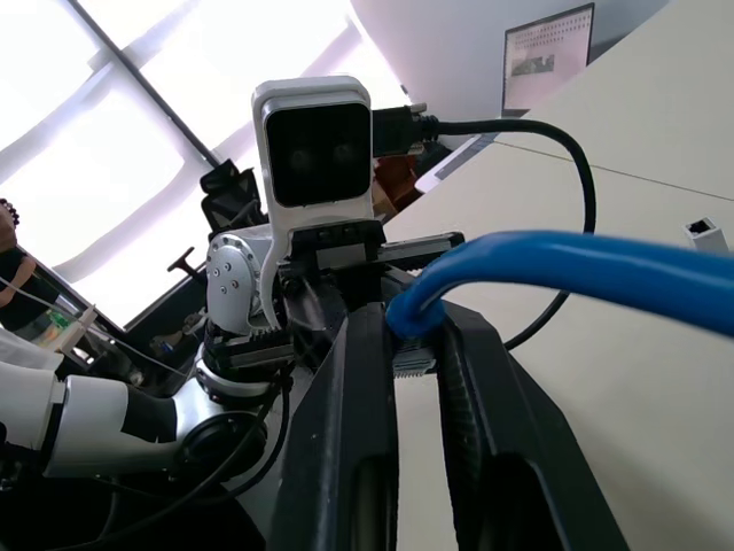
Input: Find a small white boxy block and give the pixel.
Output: x=707, y=235
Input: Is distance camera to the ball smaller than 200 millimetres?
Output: Not in this picture.
